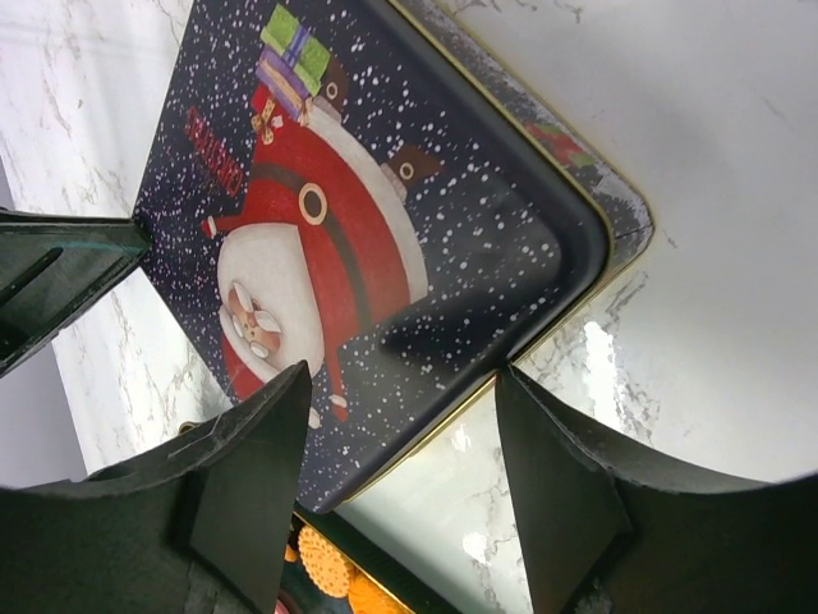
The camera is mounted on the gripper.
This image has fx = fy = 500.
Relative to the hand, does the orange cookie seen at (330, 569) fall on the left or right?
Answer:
Measured against the claw, the orange cookie seen at (330, 569) lies left.
